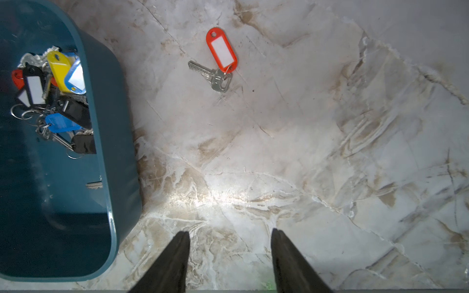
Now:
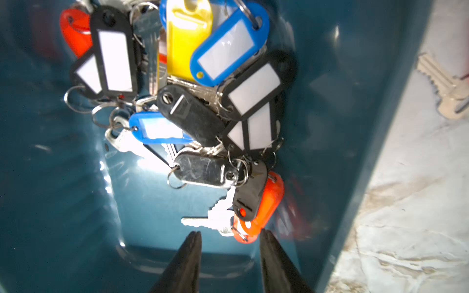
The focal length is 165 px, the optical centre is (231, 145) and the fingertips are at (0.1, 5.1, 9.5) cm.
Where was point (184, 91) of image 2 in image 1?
[69, 99]
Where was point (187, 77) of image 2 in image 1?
[68, 90]
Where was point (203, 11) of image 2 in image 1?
[64, 60]
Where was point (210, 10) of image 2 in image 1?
[66, 58]
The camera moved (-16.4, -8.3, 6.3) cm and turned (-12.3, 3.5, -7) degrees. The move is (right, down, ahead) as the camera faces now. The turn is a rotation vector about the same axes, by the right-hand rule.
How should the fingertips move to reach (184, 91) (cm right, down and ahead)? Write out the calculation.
In image 1: (69, 99)
Lens distortion: small
Without the rotation = (69, 99) rotated by (12.3, -3.5, 7) degrees = (39, 28)
Disparity in x = 39 − 184 = -145 px
Pixels from centre = 39 − 231 = -192 px
Depth = (focal length × move right − pixels from centre × move ahead) ÷ disparity = (165 × (-16.4) − (-192) × 6.3) ÷ (-145) = (-2706 − (-1209.6)) ÷ (-145) = -1496.4 ÷ (-145) = 10.3 cm
Right of the camera ≈ -2.9 cm
Down from the camera ≈ -3.2 cm
From the fingertips = (right, down, depth) − fingertips = (-2.9, -3.2, 10.3) − (0.1, 5.1, 9.5) = (-3.0, -8.3, 0.8) cm
Would the fingertips close on that exact spot? no
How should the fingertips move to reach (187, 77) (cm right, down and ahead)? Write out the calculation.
In image 1: (68, 90)
Lens distortion: small
Without the rotation = (68, 90) rotated by (12.3, -3.5, 7) degrees = (36, 16)
Disparity in x = 36 − 187 = -151 px
Pixels from centre = 36 − 231 = -195 px
Depth = (focal length × move right − pixels from centre × move ahead) ÷ disparity = (165 × (-16.4) − (-195) × 6.3) ÷ (-151) = (-2706 − (-1228.5)) ÷ (-151) = -1477.5 ÷ (-151) = 9.8 cm
Right of the camera ≈ -2.6 cm
Down from the camera ≈ -3.8 cm
From the fingertips = (right, down, depth) − fingertips = (-2.6, -3.8, 9.8) − (0.1, 5.1, 9.5) = (-2.7, -8.9, 0.3) cm
Would the fingertips close on that exact spot? no
